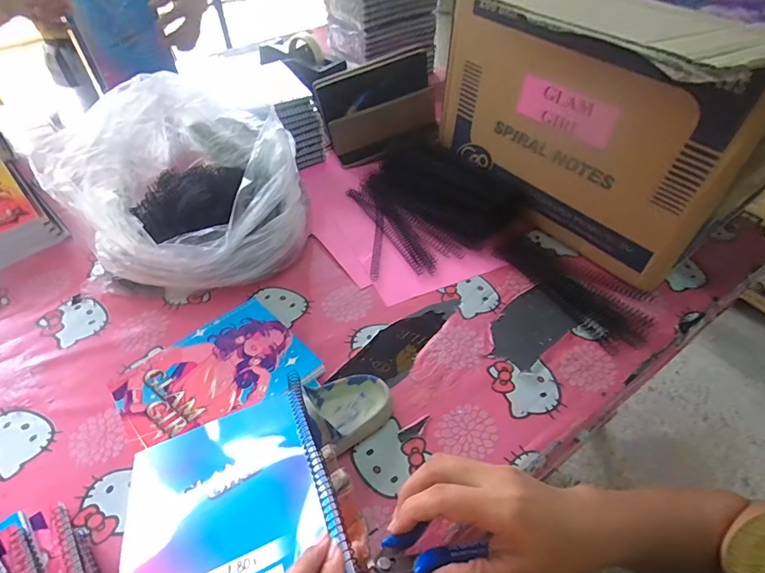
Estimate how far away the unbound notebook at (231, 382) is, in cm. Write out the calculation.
Endpoints: (117, 411), (298, 338)
Actual span ≈ 22.9 cm
Span in the image = √((298 - 117)² + (411 - 338)²) = 195 px
Focal length ≈ 420 px
Distance from the camera = focal length × actual span / span in the image = 420 × 22.9 / 195 = 49.3 cm
